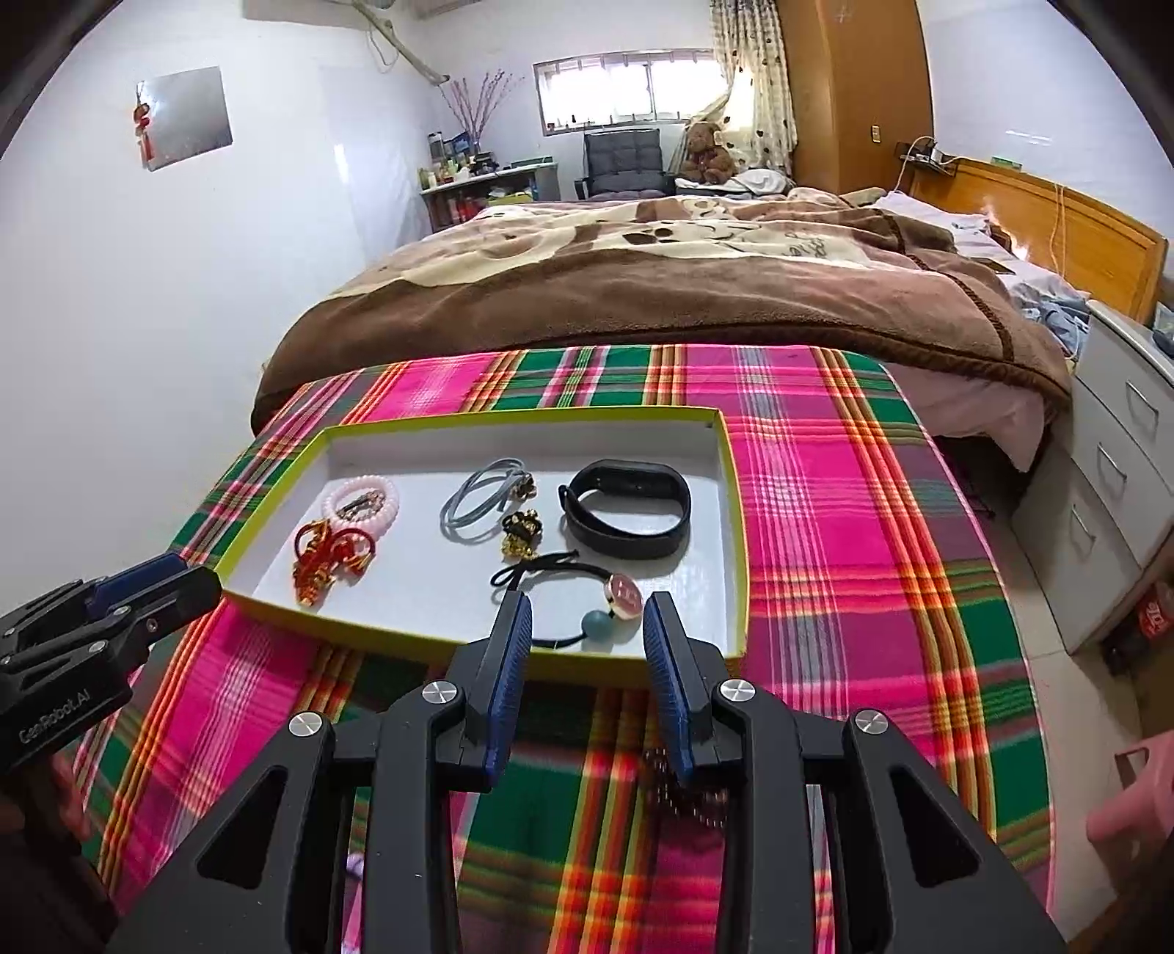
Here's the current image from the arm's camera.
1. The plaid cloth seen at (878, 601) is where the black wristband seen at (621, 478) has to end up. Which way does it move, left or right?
right
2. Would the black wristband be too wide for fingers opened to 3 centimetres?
yes
